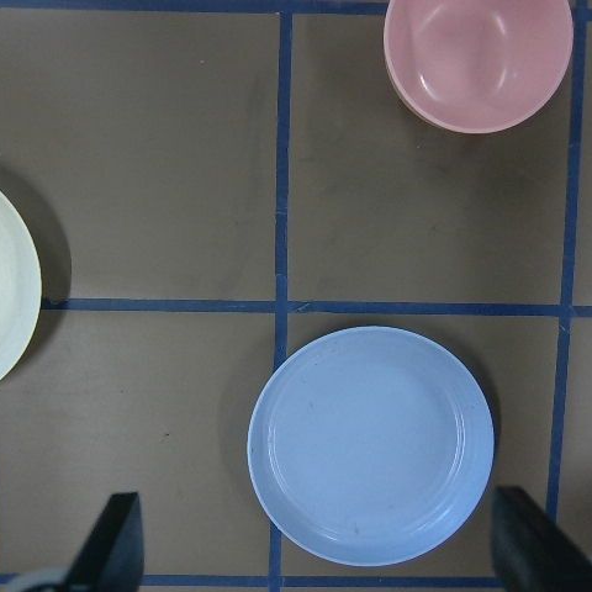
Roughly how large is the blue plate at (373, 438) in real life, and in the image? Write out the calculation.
True size ≈ 20.2 cm
Opposite edges: (248, 446), (492, 446)
Size in the image = 492 − 248 = 244 px
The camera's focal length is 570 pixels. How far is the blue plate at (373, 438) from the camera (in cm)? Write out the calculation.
Depth = focal length × true size ÷ size in the image = 570 × 20.2 ÷ 244 = 47.2 cm
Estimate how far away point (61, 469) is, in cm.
48.7
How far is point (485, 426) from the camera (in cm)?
47.2
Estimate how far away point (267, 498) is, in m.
0.475
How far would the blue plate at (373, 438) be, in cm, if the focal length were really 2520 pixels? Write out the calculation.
Depth = focal length × true size ÷ size in the image = 2520 × 20.2 ÷ 244 = 208.6 cm
